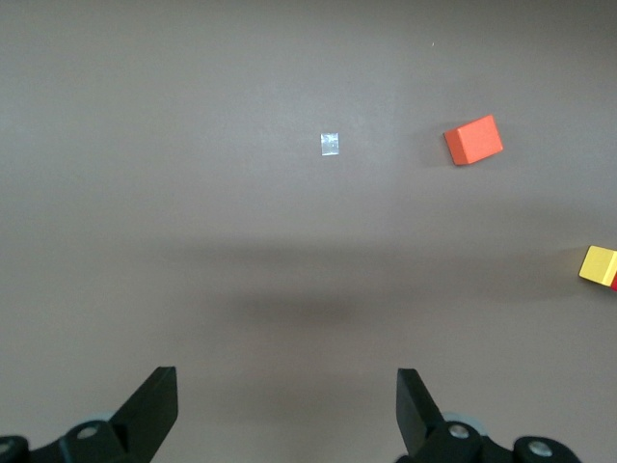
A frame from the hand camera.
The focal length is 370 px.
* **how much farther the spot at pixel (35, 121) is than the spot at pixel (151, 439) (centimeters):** 38.3
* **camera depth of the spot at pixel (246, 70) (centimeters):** 50.5
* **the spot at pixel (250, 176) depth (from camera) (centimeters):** 52.8
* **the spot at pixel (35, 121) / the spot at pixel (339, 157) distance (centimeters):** 42.4
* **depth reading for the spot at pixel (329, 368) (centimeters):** 57.1
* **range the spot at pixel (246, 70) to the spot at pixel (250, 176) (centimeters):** 14.1
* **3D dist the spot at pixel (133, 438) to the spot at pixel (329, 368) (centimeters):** 48.5
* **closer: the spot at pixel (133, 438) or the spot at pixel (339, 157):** spot at pixel (133, 438)
